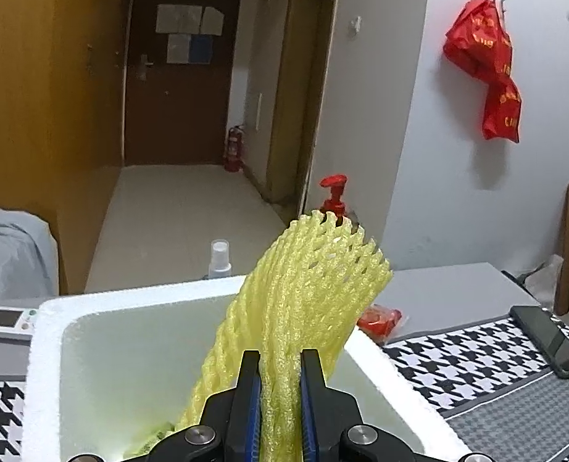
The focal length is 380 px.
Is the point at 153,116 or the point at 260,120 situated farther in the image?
the point at 153,116

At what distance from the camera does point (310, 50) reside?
2579mm

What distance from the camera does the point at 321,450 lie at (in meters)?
0.070

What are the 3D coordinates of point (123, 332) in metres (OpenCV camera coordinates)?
(-0.093, 0.057, 0.199)

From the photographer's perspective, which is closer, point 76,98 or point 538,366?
point 538,366

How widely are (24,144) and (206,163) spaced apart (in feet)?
9.394

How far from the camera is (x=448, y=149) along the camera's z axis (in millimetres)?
1451

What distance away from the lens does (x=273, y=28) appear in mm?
2790

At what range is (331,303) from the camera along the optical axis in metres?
0.126

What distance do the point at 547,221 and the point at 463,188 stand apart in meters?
0.848

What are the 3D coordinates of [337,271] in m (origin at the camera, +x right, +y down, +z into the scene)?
(0.019, 0.014, 0.132)

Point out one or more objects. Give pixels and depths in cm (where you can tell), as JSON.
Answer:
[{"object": "open white foam box", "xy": [48, 365], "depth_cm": 14.6}, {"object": "yellow foam net sleeve", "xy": [301, 322]}]

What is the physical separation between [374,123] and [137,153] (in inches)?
109.58

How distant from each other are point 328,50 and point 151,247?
1528 millimetres

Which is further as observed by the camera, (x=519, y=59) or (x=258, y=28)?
(x=258, y=28)

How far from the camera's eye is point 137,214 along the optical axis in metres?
2.555

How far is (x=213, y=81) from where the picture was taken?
3.541 metres

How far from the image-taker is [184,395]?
0.239m
